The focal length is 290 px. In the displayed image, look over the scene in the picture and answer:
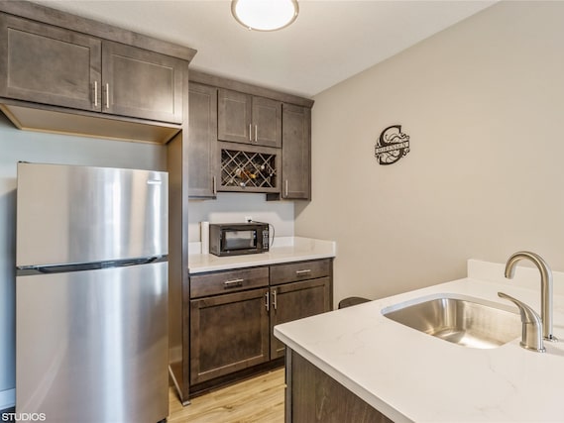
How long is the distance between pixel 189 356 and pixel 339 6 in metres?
2.36

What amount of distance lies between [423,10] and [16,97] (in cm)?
224

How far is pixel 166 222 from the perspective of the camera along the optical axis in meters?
1.79

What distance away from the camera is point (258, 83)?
8.52 feet

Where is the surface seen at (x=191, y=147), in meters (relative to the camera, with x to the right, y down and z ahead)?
(-0.72, -0.51, 2.33)

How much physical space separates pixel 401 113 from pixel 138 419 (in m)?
2.59

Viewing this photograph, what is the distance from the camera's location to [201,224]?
263 cm

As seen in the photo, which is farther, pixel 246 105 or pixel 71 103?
pixel 246 105

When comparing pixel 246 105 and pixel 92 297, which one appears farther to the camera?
pixel 246 105

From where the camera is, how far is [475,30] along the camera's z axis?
1.68 metres

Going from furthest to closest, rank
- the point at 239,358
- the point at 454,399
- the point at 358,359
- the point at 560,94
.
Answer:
the point at 239,358
the point at 560,94
the point at 358,359
the point at 454,399

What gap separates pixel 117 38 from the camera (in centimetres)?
175

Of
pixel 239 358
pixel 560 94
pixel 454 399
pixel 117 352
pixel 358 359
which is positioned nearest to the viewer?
pixel 454 399

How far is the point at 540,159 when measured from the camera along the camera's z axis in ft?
4.72

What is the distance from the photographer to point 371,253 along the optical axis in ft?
7.70

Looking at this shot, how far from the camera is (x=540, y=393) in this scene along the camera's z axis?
2.16 feet

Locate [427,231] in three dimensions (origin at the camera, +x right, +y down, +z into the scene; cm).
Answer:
(98, 13, 195)

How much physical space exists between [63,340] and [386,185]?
2.21 metres

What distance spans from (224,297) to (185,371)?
21.3 inches

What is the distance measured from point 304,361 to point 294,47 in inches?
76.6

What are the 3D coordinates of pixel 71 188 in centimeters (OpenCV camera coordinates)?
(-108, -12, 151)

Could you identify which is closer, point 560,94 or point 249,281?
point 560,94

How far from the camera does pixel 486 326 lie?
1.29 metres
